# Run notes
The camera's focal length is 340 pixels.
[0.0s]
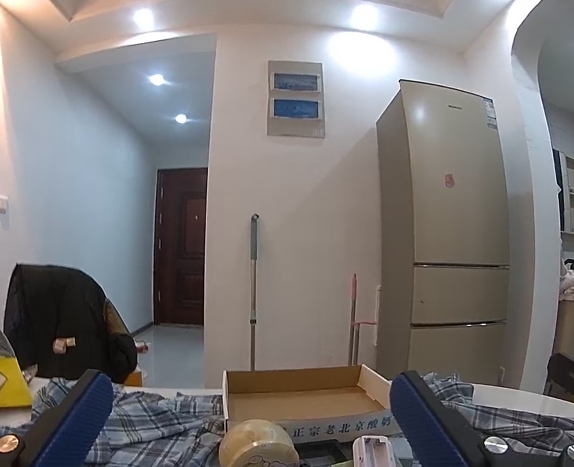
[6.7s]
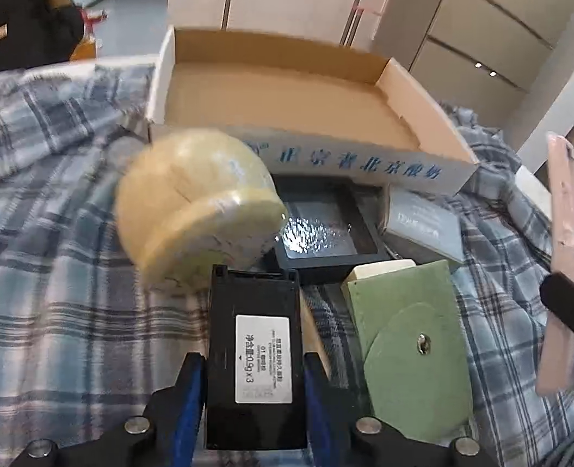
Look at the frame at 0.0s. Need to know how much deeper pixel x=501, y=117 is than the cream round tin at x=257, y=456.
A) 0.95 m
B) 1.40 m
B)
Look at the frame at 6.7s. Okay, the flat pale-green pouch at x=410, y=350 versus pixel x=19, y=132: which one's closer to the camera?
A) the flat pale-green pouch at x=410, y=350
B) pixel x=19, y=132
A)
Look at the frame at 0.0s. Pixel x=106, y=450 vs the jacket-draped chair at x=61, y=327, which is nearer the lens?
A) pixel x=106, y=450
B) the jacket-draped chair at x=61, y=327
A)
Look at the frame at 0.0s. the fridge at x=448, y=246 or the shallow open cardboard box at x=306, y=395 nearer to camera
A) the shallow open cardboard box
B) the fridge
A)
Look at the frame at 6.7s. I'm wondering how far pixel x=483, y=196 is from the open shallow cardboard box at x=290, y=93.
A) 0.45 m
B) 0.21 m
B)
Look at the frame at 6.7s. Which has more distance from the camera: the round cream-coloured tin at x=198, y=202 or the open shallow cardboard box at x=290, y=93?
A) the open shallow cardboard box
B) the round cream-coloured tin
A)
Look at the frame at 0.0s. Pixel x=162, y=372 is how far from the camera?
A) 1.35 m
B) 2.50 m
B)
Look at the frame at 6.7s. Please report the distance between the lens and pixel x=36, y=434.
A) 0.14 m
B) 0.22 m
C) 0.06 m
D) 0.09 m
D)
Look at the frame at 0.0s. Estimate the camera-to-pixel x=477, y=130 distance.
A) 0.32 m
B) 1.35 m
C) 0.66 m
B)
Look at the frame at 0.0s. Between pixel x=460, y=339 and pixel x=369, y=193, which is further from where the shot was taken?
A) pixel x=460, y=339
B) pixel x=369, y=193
B)
